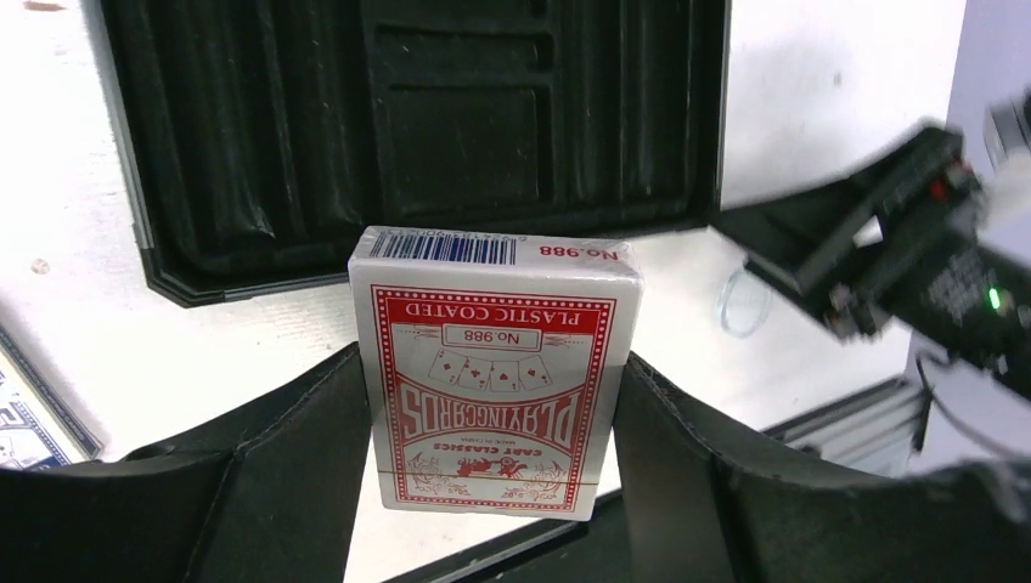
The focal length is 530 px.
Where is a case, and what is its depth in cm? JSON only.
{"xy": [320, 118], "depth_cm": 25.1}
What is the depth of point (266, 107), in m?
0.235
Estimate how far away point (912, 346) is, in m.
0.614
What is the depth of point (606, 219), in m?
0.317
